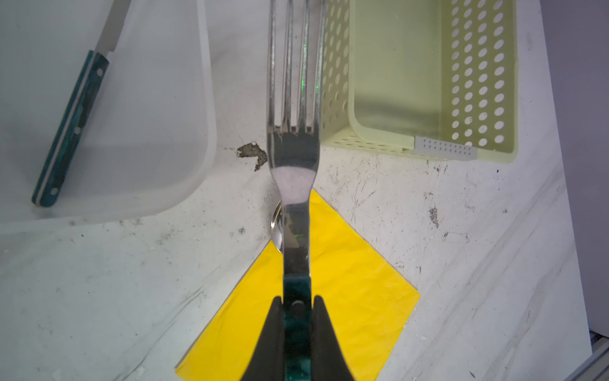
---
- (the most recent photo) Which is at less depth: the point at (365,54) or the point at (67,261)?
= point at (67,261)
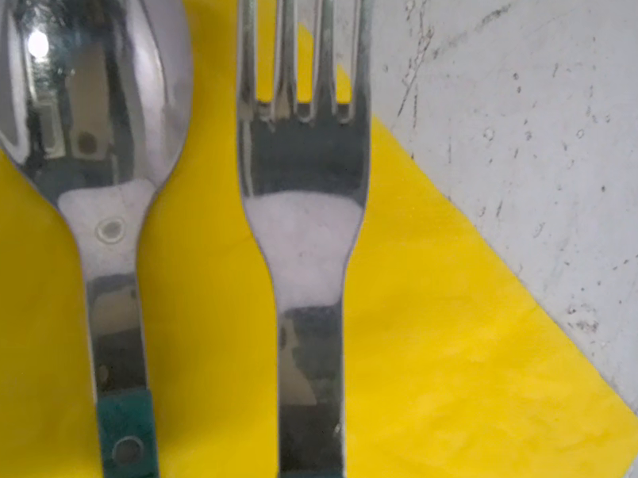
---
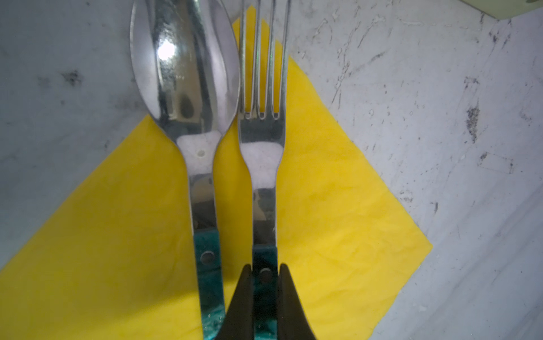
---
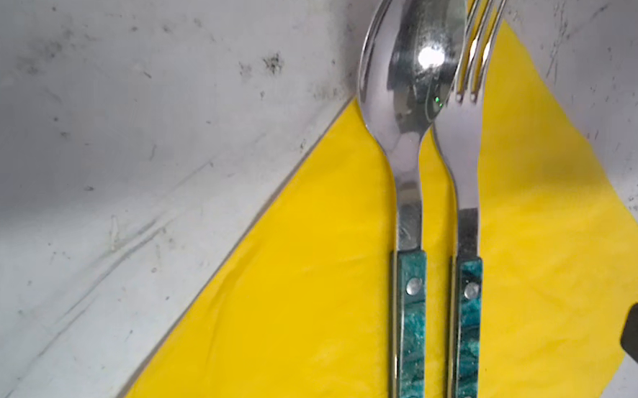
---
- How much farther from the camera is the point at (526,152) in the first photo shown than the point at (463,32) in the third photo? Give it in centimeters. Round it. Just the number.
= 23
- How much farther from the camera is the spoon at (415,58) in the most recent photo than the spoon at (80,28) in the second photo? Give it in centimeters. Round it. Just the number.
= 6
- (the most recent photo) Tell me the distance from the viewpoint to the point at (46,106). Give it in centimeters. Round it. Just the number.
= 14
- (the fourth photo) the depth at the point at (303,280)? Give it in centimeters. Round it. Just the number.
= 18
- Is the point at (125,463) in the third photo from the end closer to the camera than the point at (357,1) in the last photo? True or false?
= True.
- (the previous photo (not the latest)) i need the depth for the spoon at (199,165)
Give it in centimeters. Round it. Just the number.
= 9
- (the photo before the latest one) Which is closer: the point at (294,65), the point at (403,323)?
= point at (294,65)
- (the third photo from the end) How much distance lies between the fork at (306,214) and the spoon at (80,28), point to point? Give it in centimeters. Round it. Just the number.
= 5
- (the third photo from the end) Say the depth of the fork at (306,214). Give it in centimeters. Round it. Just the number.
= 9
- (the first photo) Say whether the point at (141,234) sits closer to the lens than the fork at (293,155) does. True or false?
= False.
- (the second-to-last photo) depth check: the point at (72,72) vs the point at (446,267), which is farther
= point at (446,267)
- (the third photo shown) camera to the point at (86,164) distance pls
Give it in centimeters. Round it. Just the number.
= 8
